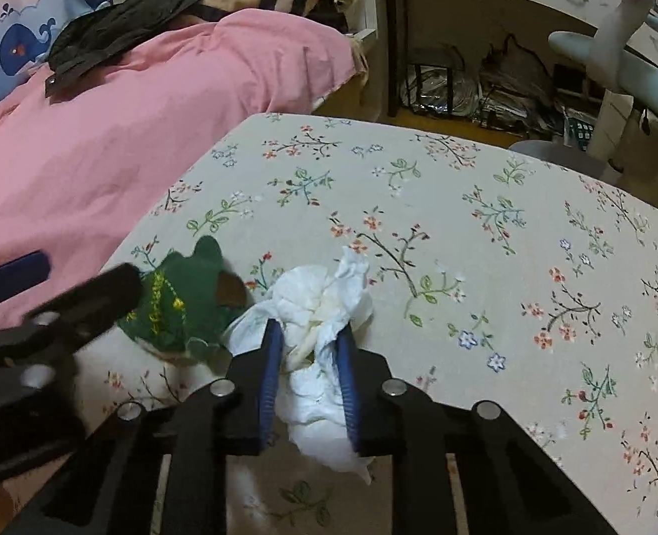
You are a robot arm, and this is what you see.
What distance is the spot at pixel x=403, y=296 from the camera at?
15.0 cm.
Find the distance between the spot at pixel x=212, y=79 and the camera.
29.5 cm.
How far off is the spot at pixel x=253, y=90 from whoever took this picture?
31.9 cm.
